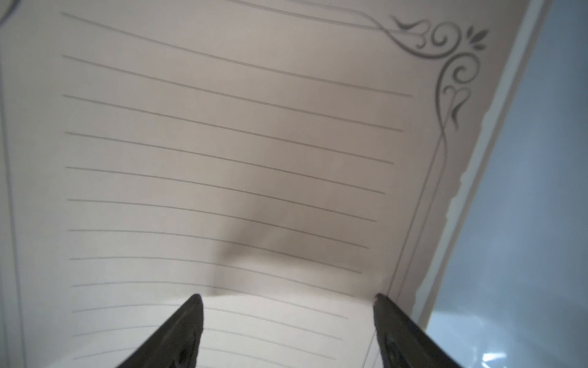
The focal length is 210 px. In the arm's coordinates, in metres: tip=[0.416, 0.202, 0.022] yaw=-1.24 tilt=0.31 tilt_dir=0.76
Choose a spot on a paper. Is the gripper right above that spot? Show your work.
Paper: at (239, 146)
Spot straight below the gripper: (289, 296)
Gap right in the picture ≈ -0.023 m
Gap up in the picture ≈ 0.066 m
Picture right, in the arm's axes = (cos(yaw), sin(yaw)) = (cos(-1.24), sin(-1.24)) = (0.325, -0.946)
Picture up, in the arm's axes = (-sin(yaw), cos(yaw)) = (0.946, 0.325)
Move = gap right · picture right + gap up · picture up = -0.023 · (0.325, -0.946) + 0.066 · (0.946, 0.325) = (0.055, 0.043) m
Target = tip + move = (0.416, 0.202) + (0.055, 0.043) = (0.471, 0.245) m
Distance to move = √(0.055² + 0.043²) = 0.070 m
Lined up (within 0.02 m)? 0.070 ≥ 0.02, so no
